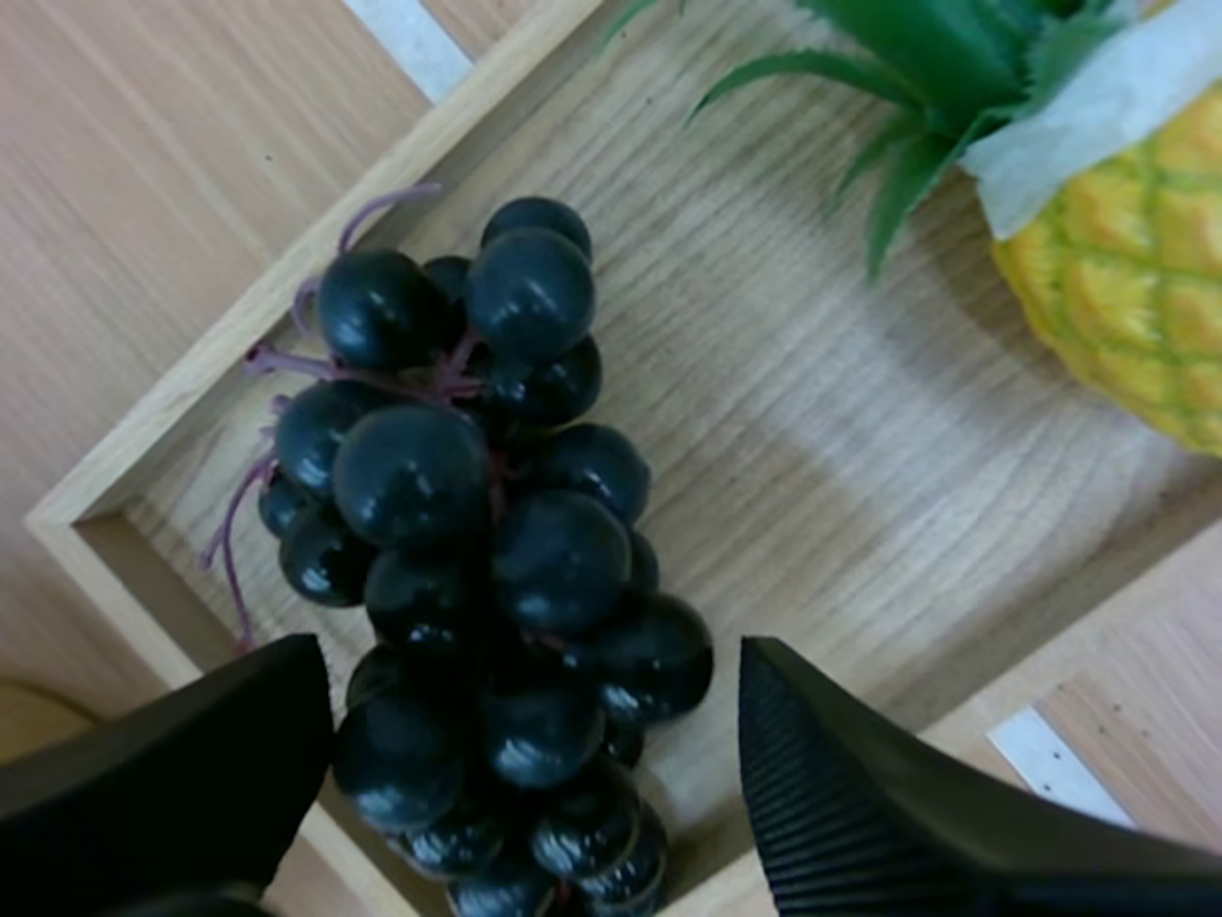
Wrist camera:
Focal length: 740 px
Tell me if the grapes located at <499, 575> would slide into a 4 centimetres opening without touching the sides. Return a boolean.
True
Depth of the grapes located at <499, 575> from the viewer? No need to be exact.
4 inches
